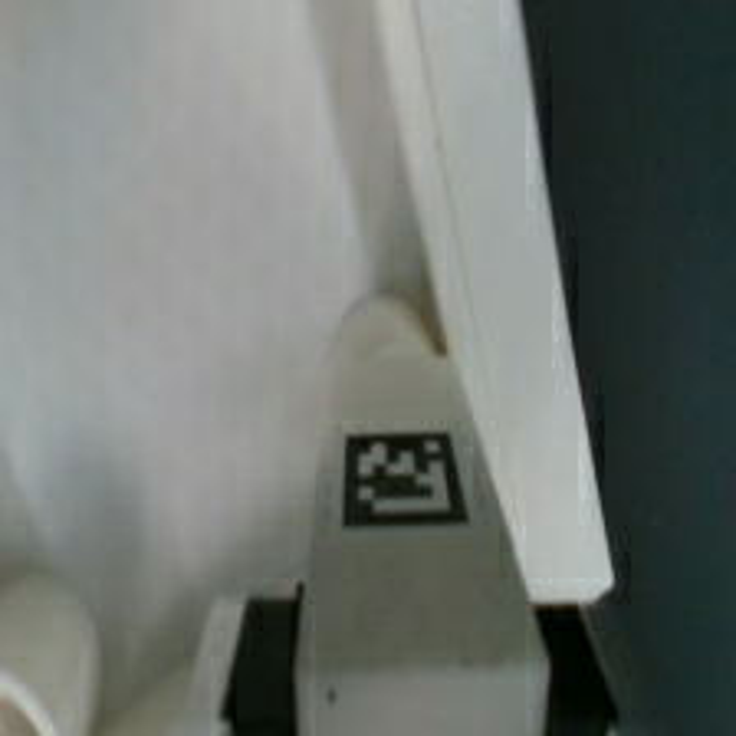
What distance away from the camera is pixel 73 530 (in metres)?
0.16

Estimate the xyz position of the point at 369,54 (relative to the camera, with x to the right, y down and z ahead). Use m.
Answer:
(-0.001, -0.047, 0.140)

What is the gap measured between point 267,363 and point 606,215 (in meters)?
0.10

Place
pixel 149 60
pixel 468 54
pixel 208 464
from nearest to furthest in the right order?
pixel 468 54
pixel 149 60
pixel 208 464

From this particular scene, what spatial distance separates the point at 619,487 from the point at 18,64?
187 mm

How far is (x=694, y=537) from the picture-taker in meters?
0.17

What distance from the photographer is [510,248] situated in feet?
0.40

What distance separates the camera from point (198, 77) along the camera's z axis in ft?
0.45

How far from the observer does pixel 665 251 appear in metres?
0.15

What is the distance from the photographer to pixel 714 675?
18.4cm

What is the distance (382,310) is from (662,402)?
9.1 cm

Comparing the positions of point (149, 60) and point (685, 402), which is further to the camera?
point (685, 402)

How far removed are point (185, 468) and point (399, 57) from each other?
0.10m

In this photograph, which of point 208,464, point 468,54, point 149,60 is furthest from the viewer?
point 208,464

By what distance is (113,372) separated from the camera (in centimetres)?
15.2

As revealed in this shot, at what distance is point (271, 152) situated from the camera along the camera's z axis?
143mm

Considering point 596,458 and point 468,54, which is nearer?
point 468,54

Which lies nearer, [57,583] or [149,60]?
[149,60]

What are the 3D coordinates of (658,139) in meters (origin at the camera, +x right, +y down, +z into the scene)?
(0.082, -0.036, 0.149)

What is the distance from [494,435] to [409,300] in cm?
3.6

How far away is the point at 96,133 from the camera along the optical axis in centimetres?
14.0

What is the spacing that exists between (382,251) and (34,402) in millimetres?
104

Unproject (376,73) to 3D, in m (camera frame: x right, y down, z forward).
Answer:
(0.001, -0.044, 0.141)
